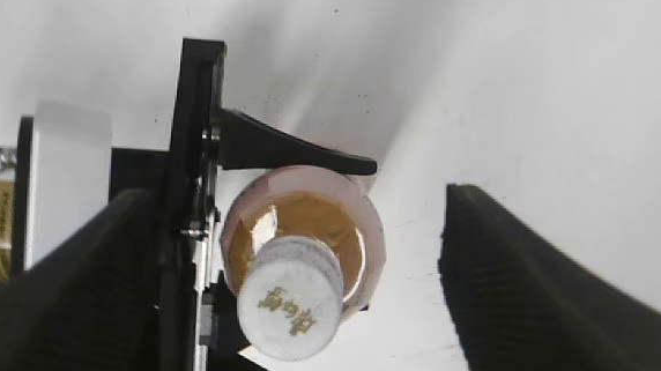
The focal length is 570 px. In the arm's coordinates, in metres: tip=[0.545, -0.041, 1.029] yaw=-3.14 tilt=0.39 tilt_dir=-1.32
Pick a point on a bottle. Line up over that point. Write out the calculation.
Bottle: at (332, 267)
Spot straight below the gripper: (323, 154)
Offset right in the image ≈ 0.006 m
Offset up in the image ≈ -0.021 m
Image right, in the arm's axes = (cos(yaw), sin(yaw)) = (cos(-3.14), sin(-3.14)) = (-1.000, -0.002)
Image up, in the arm's axes = (-sin(yaw), cos(yaw)) = (0.002, -1.000)
Move = offset right × image right + offset up × image up = 0.006 × (-1.000, -0.002) + (-0.021) × (0.002, -1.000) = (-0.006, 0.021) m
Goal = tip + move = (0.545, -0.041) + (-0.006, 0.021) = (0.539, -0.020) m
Length of the move = √((-0.006)² + 0.021²) = 0.022 m
Lined up before the move (within 0.02 m)? 0.022 ≥ 0.02, so no
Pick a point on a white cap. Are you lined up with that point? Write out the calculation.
White cap: at (291, 294)
Spot straight below the gripper: (323, 154)
Offset right in the image ≈ -0.005 m
Offset up in the image ≈ -0.026 m
Image right, in the arm's axes = (cos(yaw), sin(yaw)) = (cos(-3.14), sin(-3.14)) = (-1.000, -0.002)
Image up, in the arm's axes = (-sin(yaw), cos(yaw)) = (0.002, -1.000)
Move = offset right × image right + offset up × image up = -0.005 × (-1.000, -0.002) + (-0.026) × (0.002, -1.000) = (0.005, 0.026) m
Goal = tip + move = (0.545, -0.041) + (0.005, 0.026) = (0.550, -0.015) m
Length of the move = √(0.005² + 0.026²) = 0.026 m
Lined up (within 0.02 m)? 0.026 ≥ 0.02, so no
